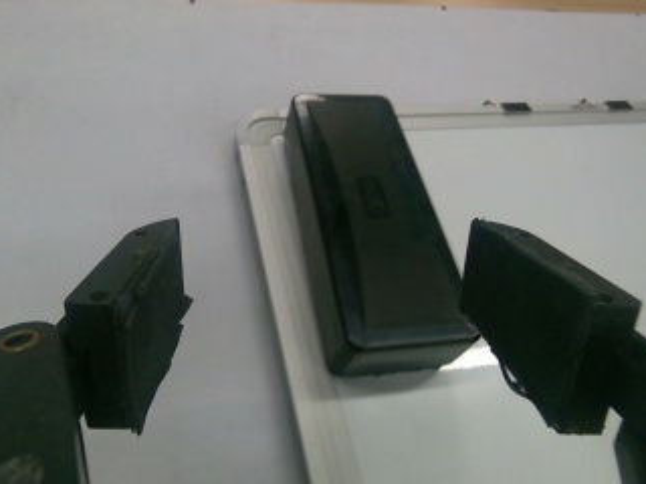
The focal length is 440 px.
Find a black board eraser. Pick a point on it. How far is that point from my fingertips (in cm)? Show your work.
Where the fingertips would meet: at (317, 249), depth: about 11.2 cm
Black board eraser: at (384, 277), depth: about 16.6 cm
Ahead = object depth - fingertip depth = 16.6 - 11.2 = 5.4 cm
Right of the fingertips: about 3.0 cm
Down from the fingertips: about 1.1 cm
Distance = sqrt(ahead^2 + right^2 + down^2) = sqrt(5.4^2 + 3.0^2 + 1.1^2) = 6.3 cm
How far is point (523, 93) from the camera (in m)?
0.301
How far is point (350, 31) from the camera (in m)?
0.315
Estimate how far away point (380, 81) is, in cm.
28.6
